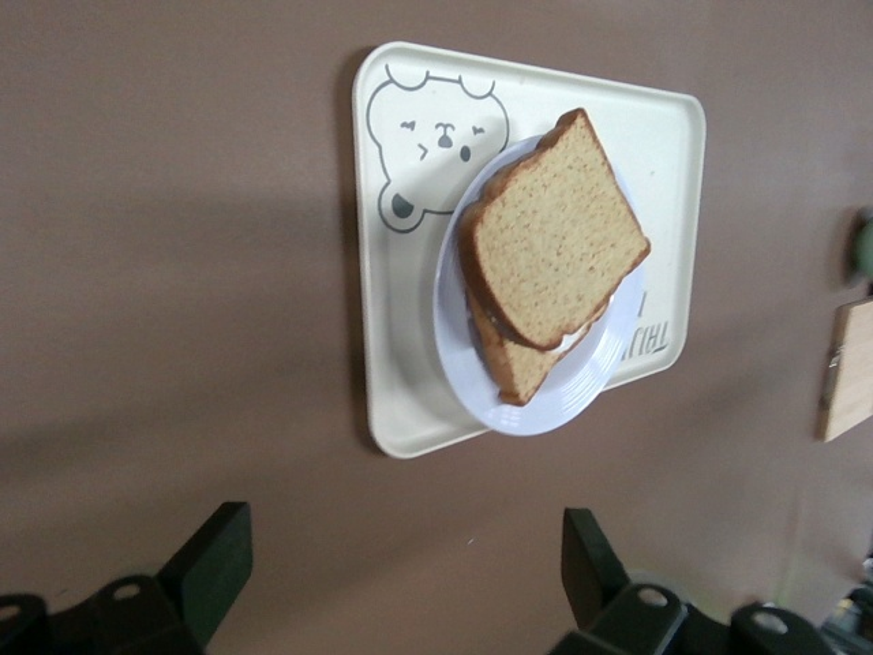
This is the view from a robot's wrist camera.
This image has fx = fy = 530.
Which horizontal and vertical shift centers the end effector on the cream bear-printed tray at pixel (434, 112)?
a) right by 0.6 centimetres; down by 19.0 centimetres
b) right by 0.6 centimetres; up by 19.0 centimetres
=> b) right by 0.6 centimetres; up by 19.0 centimetres
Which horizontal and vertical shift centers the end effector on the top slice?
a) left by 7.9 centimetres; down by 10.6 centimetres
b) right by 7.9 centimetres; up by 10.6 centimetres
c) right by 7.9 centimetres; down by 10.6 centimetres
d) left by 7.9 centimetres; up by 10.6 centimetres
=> b) right by 7.9 centimetres; up by 10.6 centimetres
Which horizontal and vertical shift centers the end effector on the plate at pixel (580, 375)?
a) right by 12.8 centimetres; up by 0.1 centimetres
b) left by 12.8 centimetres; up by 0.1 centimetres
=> a) right by 12.8 centimetres; up by 0.1 centimetres
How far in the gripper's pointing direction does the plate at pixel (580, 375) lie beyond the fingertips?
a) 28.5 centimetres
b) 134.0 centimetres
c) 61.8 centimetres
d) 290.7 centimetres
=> a) 28.5 centimetres
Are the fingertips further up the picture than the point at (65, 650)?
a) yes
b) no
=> a) yes
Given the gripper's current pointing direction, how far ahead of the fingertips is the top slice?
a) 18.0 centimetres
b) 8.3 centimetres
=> a) 18.0 centimetres
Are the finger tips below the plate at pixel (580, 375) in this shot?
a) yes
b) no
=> a) yes
